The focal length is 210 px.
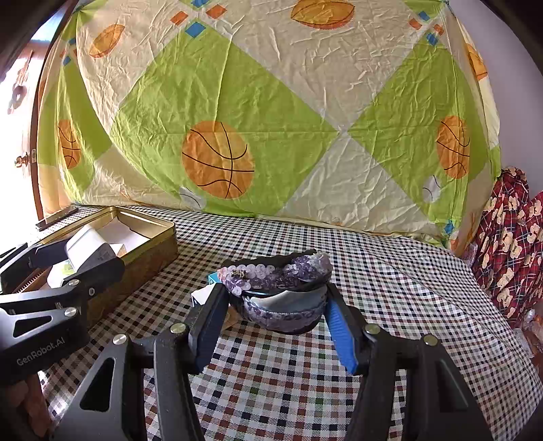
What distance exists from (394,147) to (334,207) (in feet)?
0.610

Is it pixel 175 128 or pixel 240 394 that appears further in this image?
pixel 175 128

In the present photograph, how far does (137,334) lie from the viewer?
0.159m

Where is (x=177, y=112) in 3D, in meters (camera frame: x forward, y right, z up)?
(0.337, -0.196, 0.245)

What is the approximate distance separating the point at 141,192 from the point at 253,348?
463 mm

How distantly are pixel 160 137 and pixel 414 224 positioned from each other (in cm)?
60.5

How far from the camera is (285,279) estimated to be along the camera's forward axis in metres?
0.110

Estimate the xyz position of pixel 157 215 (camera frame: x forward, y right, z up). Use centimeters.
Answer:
(42.2, -26.5, 4.1)

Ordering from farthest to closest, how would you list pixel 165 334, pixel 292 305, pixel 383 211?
pixel 383 211, pixel 292 305, pixel 165 334

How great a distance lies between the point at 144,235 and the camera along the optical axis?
321mm

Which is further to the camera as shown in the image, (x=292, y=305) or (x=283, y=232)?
(x=283, y=232)

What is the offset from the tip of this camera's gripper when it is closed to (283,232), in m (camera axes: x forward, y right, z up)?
(0.288, 0.018, 0.039)

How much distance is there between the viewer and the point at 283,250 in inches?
13.75

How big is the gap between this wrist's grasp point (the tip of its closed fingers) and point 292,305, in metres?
0.037

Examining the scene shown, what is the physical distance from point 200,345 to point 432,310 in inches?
12.20

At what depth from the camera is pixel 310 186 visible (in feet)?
1.314

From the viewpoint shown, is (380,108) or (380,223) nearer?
(380,108)

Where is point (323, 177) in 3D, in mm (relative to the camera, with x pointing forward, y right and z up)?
(391, 96, 110)

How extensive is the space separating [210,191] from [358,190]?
0.306 metres

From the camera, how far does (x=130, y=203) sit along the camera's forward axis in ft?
1.488

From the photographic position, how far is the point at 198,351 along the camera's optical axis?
0.219 ft

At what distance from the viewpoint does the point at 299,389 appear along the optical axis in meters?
0.138

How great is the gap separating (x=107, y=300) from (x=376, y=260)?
403mm

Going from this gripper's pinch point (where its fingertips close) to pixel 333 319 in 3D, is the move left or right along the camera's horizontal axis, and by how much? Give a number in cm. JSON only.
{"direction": "right", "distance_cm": 2.8}

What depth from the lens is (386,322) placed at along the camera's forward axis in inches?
8.27

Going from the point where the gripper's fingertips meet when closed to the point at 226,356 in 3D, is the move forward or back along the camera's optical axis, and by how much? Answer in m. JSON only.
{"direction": "forward", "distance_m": 0.033}

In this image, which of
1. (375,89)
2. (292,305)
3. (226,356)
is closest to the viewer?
(292,305)
